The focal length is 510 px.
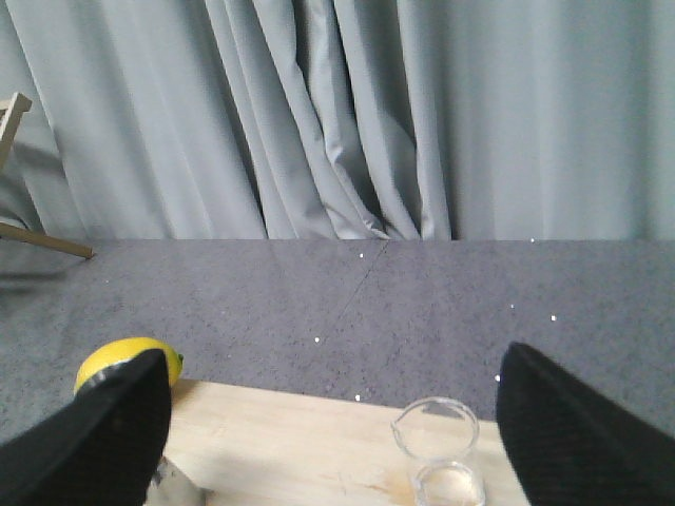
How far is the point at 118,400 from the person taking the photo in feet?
0.298

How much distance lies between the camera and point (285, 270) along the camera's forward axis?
0.695m

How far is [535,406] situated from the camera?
0.327ft

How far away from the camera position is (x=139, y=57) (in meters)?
0.729

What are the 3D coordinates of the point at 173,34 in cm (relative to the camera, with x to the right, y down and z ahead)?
(-22.2, -27.5, 68.8)

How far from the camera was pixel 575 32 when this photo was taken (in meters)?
0.525

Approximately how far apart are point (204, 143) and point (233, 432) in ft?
1.528

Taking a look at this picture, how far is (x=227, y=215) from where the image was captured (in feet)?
2.665

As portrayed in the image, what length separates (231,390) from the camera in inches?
18.28

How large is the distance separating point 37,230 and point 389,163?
29.10 inches

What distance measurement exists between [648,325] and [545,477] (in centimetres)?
43.5

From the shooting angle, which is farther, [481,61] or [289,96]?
[289,96]

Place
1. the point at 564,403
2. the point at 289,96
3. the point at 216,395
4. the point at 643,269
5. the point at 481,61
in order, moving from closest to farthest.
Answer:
the point at 564,403 → the point at 216,395 → the point at 643,269 → the point at 481,61 → the point at 289,96

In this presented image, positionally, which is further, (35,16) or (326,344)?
(35,16)

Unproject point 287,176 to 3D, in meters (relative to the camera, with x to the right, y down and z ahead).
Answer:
(-0.075, -0.091, 0.720)

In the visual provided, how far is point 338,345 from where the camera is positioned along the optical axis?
1.719ft

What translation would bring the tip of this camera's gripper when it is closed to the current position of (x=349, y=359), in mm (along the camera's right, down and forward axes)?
(7, 82, 383)

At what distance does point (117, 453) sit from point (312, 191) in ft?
2.164

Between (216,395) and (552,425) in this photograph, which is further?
(216,395)

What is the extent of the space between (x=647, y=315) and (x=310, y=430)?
0.320 meters

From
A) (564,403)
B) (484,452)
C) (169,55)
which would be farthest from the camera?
(169,55)

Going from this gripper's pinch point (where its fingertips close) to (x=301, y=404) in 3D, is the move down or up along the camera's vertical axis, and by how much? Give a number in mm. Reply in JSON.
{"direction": "down", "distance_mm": 103}

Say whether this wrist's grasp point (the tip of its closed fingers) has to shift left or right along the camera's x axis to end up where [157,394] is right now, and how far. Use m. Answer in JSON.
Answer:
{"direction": "left", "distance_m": 0.039}

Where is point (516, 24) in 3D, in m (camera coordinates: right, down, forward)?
(0.189, -0.235, 0.563)

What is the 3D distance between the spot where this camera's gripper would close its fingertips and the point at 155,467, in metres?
0.043

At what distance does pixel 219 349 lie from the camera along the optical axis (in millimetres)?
559

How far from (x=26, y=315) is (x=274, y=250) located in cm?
35.3
